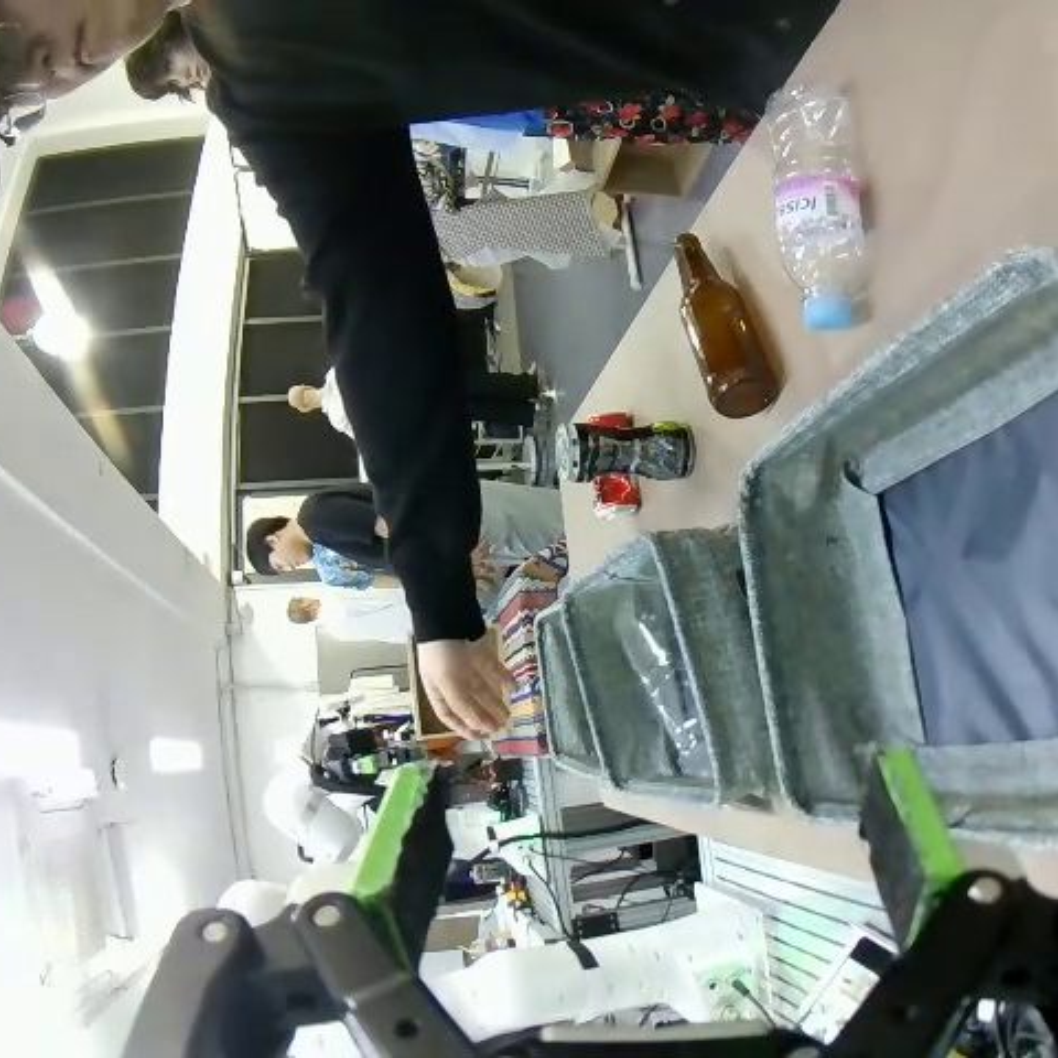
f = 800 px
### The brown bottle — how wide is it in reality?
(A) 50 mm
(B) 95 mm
(A)

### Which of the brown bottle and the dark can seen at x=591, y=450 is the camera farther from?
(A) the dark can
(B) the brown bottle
(A)

